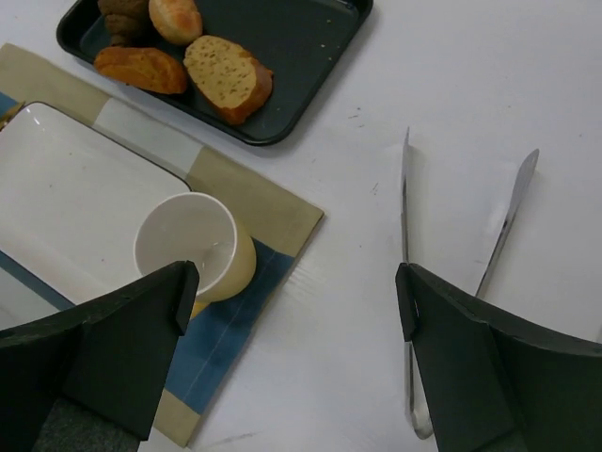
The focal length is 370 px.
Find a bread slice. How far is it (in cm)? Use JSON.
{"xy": [232, 80], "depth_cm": 40.3}
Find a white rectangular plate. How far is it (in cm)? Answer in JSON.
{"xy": [78, 193], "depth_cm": 39.6}
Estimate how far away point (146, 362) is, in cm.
11.2
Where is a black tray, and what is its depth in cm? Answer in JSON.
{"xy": [297, 38], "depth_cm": 43.7}
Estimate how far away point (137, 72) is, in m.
0.396
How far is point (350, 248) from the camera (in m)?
0.359
